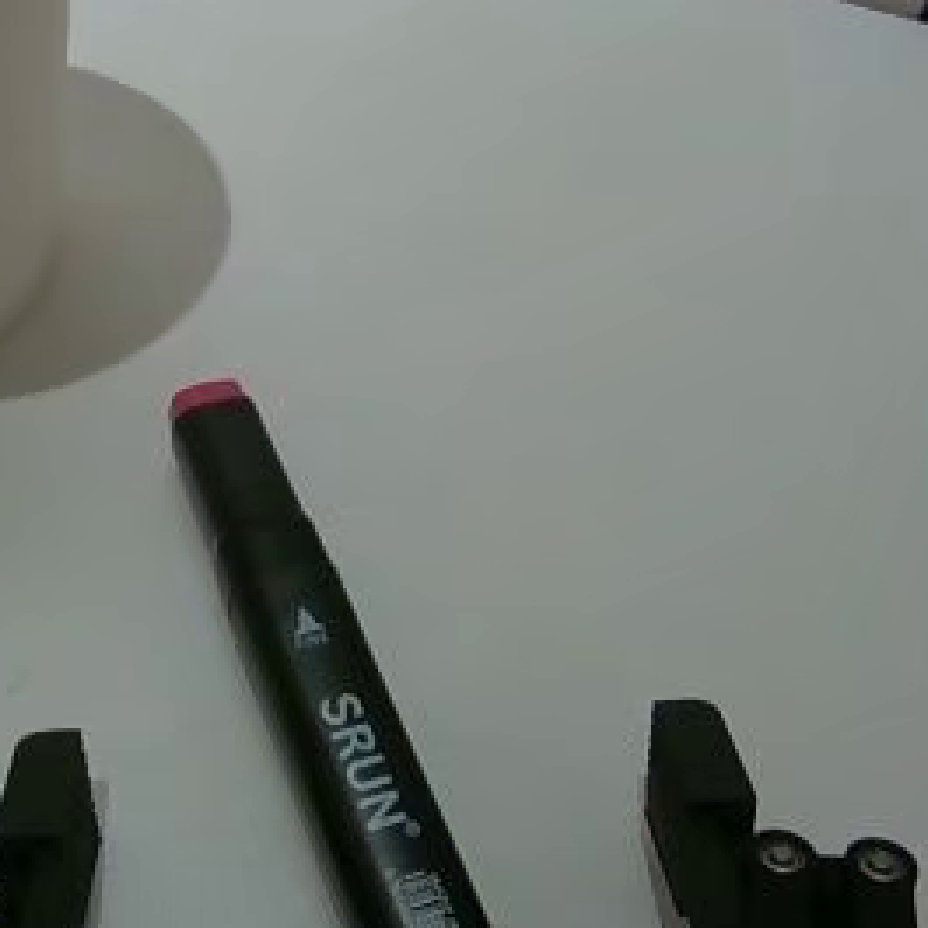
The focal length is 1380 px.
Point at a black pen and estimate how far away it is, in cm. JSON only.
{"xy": [407, 898], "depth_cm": 16.4}
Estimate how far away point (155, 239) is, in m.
0.259
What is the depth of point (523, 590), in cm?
21.7
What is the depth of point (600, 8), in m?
0.319
